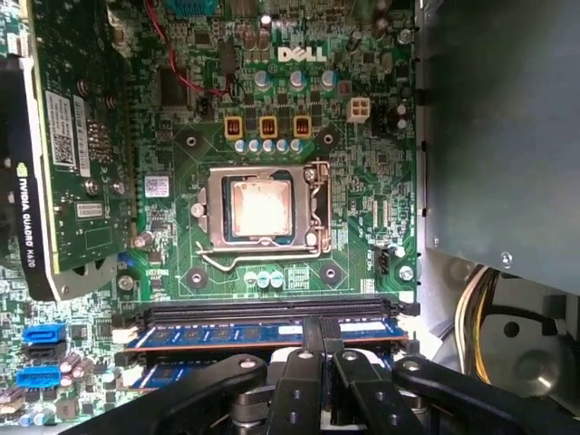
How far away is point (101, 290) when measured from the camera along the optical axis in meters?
0.20

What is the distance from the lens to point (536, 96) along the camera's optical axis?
0.12m

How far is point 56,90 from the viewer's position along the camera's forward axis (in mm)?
129

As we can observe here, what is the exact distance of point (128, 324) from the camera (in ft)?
0.60

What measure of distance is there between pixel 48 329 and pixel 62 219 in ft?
0.32

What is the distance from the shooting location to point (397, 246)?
0.20 m

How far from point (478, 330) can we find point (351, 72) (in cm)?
16.5

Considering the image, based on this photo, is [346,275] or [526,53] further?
[346,275]

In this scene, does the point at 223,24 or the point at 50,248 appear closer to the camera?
the point at 50,248

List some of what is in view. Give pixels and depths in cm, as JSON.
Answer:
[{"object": "green motherboard", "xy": [363, 236], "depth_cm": 20.2}]

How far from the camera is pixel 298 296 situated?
20.2cm

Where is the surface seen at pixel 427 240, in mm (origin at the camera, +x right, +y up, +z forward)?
(81, -11, 211)

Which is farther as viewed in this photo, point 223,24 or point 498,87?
point 223,24

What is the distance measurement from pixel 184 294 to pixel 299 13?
0.549 feet

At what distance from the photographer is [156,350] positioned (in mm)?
171

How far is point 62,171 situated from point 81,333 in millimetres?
110

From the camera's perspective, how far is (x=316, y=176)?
197mm

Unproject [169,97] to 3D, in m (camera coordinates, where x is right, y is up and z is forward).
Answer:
(-0.065, 0.067, 0.193)
